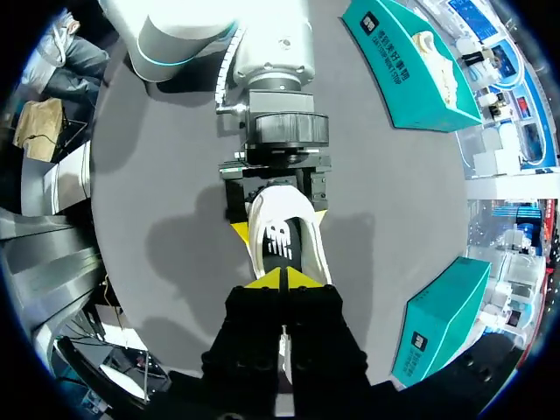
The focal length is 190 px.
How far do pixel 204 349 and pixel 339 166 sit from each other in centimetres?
41.9

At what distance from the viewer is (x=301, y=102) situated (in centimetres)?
16.5

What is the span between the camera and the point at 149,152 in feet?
0.76

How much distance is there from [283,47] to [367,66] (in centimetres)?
30.3

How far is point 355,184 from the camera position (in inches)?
11.71

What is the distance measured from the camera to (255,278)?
0.26m

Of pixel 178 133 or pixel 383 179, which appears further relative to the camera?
pixel 383 179

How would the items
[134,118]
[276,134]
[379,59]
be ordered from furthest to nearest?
[379,59] → [134,118] → [276,134]

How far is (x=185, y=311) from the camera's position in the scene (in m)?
0.24

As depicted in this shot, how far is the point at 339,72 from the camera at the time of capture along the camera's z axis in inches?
11.64

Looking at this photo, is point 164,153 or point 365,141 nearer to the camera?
point 164,153

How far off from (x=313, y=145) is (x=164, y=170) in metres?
0.23

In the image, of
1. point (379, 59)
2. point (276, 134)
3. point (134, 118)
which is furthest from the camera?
point (379, 59)

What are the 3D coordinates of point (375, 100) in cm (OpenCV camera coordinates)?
(19.2, -21.2, 31.1)

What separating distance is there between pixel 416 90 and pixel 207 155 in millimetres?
379

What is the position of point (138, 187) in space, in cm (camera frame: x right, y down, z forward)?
(-23.1, -2.2, 22.8)

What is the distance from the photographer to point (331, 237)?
288 mm

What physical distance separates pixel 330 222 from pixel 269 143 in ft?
0.62

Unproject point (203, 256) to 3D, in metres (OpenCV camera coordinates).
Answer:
(-0.120, 0.082, 0.249)

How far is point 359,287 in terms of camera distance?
30.0 cm

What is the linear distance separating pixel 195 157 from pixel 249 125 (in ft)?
0.46

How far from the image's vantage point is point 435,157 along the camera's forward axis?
0.35 meters
